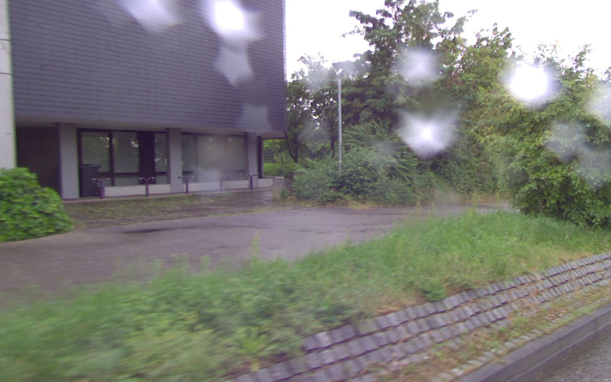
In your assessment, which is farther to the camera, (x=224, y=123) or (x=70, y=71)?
(x=224, y=123)

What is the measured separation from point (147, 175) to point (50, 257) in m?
14.4

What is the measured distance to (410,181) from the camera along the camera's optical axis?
14611 mm

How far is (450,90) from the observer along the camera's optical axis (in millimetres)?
15211

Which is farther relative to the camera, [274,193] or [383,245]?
[274,193]

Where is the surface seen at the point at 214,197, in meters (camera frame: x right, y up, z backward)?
(-2.96, -0.19, -15.51)

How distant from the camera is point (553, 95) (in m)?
8.13

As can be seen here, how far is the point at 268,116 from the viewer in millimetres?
18966

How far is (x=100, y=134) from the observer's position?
61.4 feet

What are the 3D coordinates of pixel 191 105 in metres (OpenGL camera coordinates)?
(-3.94, 2.87, -16.54)

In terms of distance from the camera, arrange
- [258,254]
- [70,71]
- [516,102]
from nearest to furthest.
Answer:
[258,254]
[516,102]
[70,71]

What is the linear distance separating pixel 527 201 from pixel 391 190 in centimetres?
530

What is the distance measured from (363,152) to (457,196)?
5.95 metres

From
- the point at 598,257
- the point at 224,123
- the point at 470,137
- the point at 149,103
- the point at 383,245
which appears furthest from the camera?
the point at 470,137

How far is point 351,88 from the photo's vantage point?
1625 cm

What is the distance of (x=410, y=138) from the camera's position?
14.9 metres

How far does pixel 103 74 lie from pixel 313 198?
7.24m

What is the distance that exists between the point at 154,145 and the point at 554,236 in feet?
55.3

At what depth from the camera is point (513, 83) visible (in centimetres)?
896

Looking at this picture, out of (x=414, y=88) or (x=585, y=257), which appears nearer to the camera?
(x=585, y=257)

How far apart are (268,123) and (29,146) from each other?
8.58 metres

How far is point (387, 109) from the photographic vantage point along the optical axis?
16.0 metres

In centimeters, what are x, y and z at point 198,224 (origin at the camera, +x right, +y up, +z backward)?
(-195, -59, -873)
